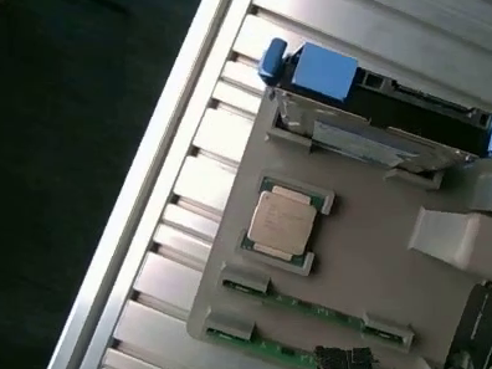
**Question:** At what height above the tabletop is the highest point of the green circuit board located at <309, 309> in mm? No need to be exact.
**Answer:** 32

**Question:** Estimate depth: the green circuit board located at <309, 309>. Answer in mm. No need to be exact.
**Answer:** 355

